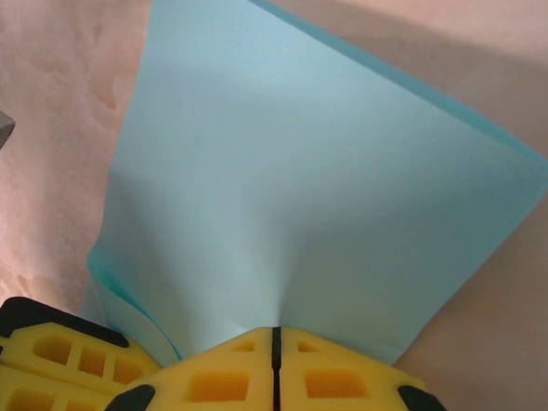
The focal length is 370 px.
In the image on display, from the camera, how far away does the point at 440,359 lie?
74 millimetres

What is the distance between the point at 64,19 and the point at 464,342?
0.146m

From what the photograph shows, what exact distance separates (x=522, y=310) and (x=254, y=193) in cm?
5.9

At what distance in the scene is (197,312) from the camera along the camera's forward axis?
11.1cm

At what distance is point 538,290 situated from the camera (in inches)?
2.46

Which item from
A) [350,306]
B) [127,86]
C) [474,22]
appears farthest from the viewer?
[127,86]

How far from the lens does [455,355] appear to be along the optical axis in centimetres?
7.2

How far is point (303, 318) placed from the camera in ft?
0.291

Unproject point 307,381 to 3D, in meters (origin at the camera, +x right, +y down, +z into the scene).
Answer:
(0.007, 0.034, 0.070)

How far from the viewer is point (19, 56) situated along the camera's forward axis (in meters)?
0.138

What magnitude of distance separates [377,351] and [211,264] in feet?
0.163

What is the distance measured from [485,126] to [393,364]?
53 mm

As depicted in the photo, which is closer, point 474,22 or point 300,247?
point 474,22

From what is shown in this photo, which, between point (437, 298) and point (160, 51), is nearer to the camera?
point (437, 298)

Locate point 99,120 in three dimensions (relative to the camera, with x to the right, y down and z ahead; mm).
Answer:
(-57, -28, 119)

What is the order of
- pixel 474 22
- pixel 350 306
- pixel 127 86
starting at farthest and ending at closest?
1. pixel 127 86
2. pixel 350 306
3. pixel 474 22

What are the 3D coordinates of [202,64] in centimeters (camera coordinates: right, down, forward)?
(-1.8, -3.5, 9.2)

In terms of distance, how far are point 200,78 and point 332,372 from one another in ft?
0.244

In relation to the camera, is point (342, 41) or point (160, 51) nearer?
point (342, 41)

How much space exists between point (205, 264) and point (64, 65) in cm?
8.5

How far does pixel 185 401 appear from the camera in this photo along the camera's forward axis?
2.39 inches

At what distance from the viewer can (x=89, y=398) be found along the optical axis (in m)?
0.098

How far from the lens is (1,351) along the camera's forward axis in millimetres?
95
